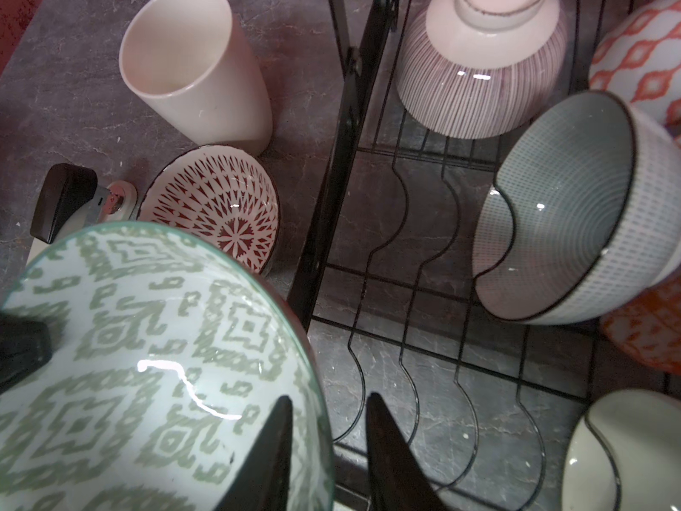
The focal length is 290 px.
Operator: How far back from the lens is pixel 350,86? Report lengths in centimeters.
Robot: 15.3 cm
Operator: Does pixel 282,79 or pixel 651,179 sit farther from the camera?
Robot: pixel 282,79
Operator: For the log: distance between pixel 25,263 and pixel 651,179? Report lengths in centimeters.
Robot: 48.2 cm
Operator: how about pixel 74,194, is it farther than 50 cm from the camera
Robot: nope
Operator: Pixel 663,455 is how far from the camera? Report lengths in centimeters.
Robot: 15.2 cm
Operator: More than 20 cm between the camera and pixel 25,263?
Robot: yep
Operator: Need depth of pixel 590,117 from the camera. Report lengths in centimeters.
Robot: 14.4 cm
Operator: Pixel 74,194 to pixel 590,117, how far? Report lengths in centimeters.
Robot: 35.6 cm
